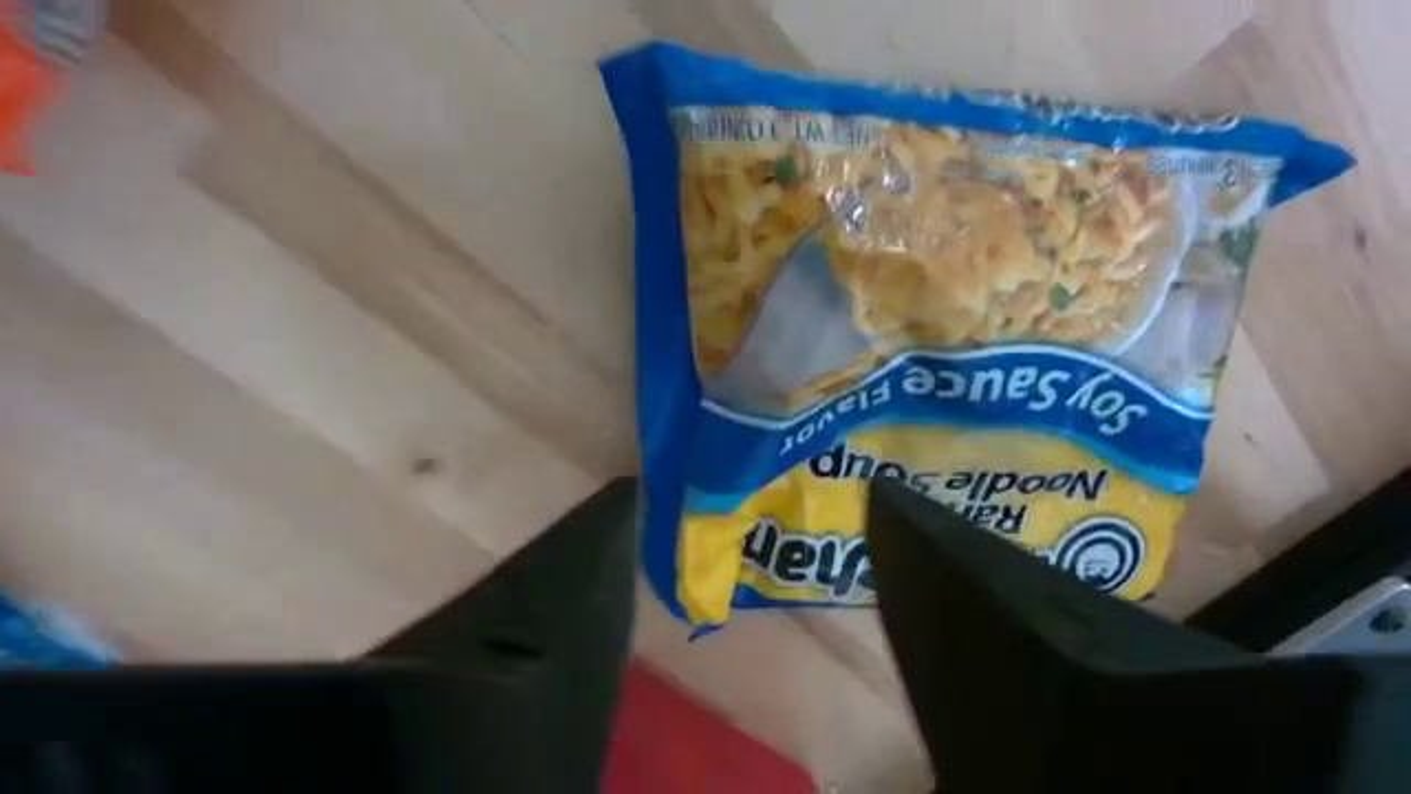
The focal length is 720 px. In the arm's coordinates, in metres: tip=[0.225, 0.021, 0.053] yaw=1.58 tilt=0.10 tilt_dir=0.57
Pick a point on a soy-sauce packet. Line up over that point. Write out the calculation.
Soy-sauce packet: at (949, 331)
Going straight down, the gripper lands at: (753, 432)
Offset right in the picture ≈ 0.035 m
Offset up in the picture ≈ 0.019 m
Picture right, in the arm's axes = (cos(yaw), sin(yaw)) = (cos(1.58), sin(1.58)) = (-0.009, 1.000)
Picture up, in the arm's axes = (-sin(yaw), cos(yaw)) = (-1.000, -0.009)
Move = offset right × picture right + offset up × picture up = 0.035 × (-0.009, 1.000) + 0.019 × (-1.000, -0.009) = (-0.019, 0.035) m
New position = tip + move = (0.225, 0.021) + (-0.019, 0.035) = (0.206, 0.056) m
Distance to move = √((-0.019)² + 0.035²) = 0.040 m
Lined up to begin with (within 0.02 m)? 0.040 ≥ 0.02, so no
